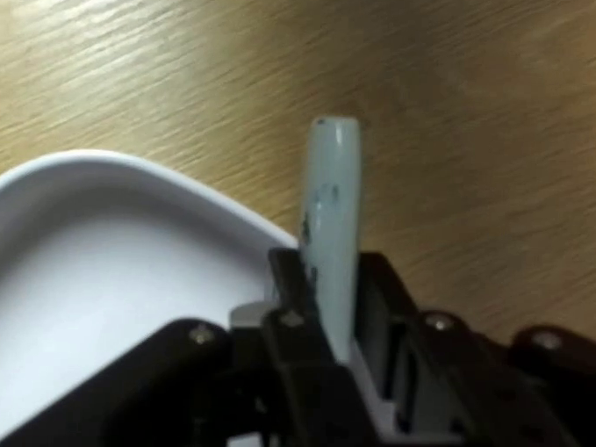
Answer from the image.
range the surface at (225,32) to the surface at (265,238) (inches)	3.7
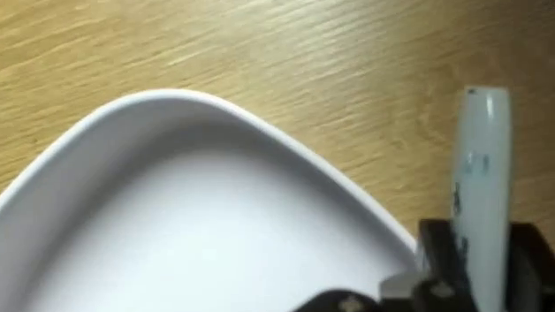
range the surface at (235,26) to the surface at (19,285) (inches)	5.7
